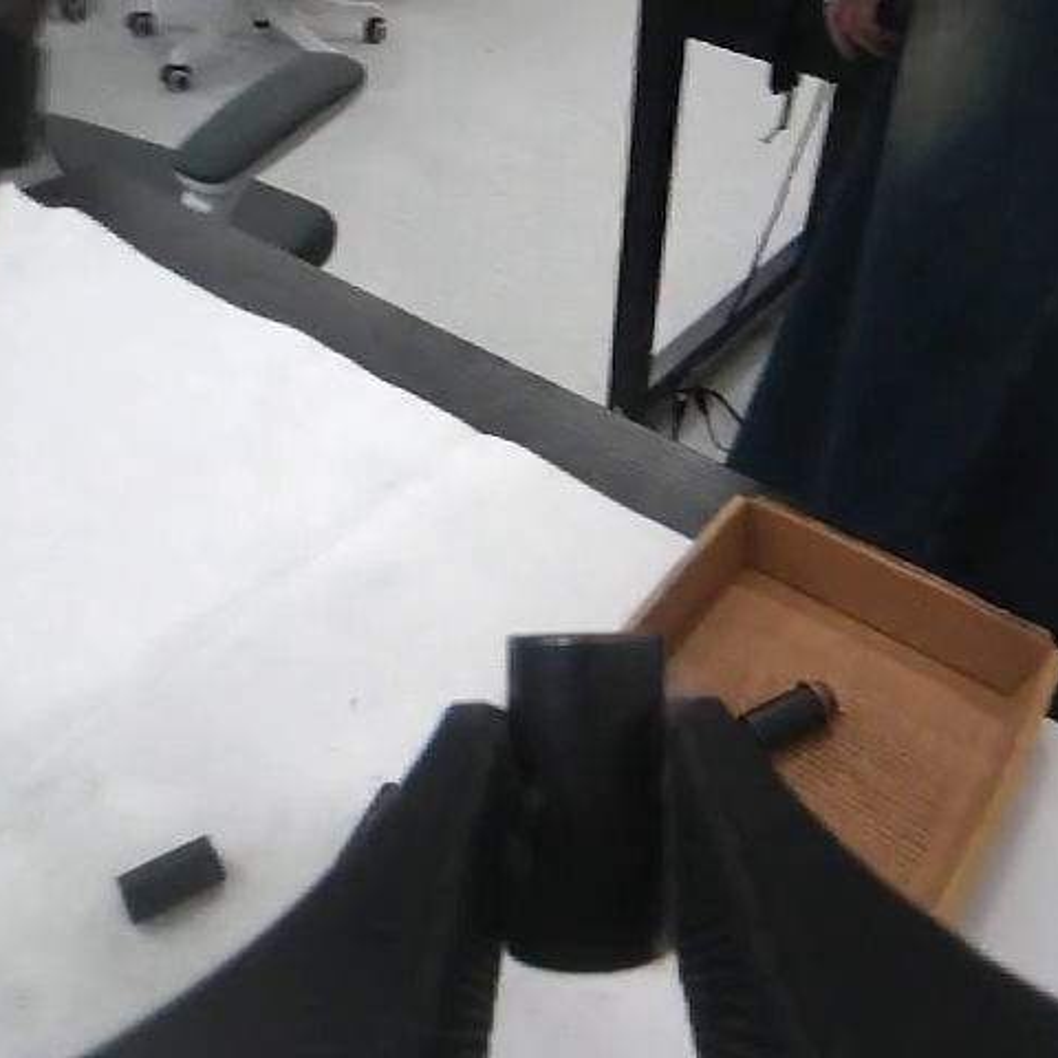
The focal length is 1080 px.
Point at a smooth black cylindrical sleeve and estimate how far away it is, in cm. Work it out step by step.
Pixel: (587, 796)
Opposite edges: (581, 635), (581, 973)
Size in pixels = 973 − 635 = 338 px
Real size ≈ 3.2 cm
Distance = focal length × real size ÷ size in pixels = 1080 × 3.2 ÷ 338 = 10.2 cm
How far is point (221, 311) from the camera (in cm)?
66.5
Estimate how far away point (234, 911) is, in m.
0.39
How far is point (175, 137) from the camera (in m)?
2.35
